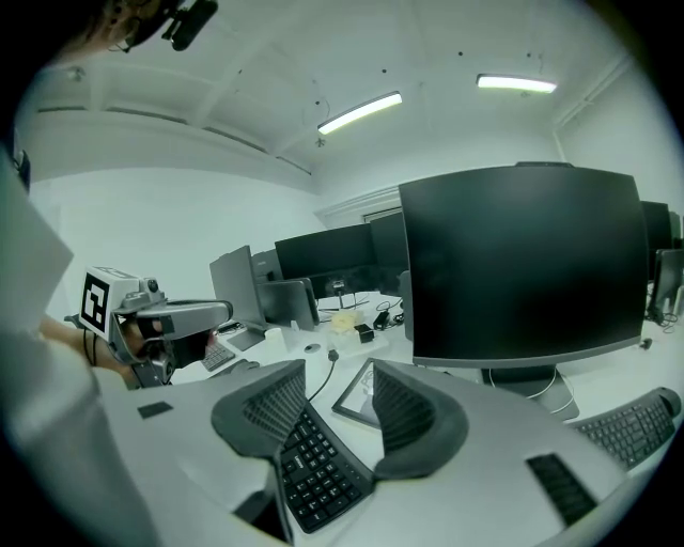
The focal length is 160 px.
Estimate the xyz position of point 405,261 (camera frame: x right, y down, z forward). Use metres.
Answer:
(0.270, -0.070, 0.652)

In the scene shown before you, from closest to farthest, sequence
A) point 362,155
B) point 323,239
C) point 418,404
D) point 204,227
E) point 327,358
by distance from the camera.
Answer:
point 418,404, point 327,358, point 323,239, point 204,227, point 362,155

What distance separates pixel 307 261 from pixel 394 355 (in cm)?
63.6

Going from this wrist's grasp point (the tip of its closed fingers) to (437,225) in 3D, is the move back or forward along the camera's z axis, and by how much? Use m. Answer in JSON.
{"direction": "forward", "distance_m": 0.119}

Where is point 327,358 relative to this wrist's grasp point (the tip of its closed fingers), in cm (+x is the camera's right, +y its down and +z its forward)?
(-4.2, 22.6, 41.5)

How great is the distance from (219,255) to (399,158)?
3400mm

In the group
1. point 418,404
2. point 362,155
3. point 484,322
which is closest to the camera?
point 418,404

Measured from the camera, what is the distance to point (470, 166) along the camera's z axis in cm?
204.0

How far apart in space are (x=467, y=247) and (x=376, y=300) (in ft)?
2.673

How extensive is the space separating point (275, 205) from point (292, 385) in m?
2.920

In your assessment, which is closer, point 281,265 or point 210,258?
point 281,265

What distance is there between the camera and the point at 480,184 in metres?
0.182

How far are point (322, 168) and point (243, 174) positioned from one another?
1.983 meters

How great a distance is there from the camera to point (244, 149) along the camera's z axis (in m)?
1.989

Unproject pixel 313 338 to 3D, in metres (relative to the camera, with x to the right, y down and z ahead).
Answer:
(-0.124, 0.267, 0.681)

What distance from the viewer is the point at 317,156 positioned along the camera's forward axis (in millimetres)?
3042

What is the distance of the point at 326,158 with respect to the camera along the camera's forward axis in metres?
3.144

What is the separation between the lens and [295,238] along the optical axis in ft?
2.771

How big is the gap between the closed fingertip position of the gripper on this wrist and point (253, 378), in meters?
0.054

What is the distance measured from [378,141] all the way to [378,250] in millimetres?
3280

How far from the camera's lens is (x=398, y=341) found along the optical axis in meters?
0.532

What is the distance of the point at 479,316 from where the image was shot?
0.659ft

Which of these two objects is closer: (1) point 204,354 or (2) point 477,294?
(1) point 204,354

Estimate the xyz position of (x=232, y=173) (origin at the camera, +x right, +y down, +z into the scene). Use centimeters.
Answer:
(-158.4, -151.3, 182.9)

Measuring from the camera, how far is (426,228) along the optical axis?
0.235 meters

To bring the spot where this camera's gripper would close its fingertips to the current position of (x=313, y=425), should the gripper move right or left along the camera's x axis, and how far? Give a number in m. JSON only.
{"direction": "left", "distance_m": 0.050}

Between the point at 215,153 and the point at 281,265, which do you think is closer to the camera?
the point at 281,265
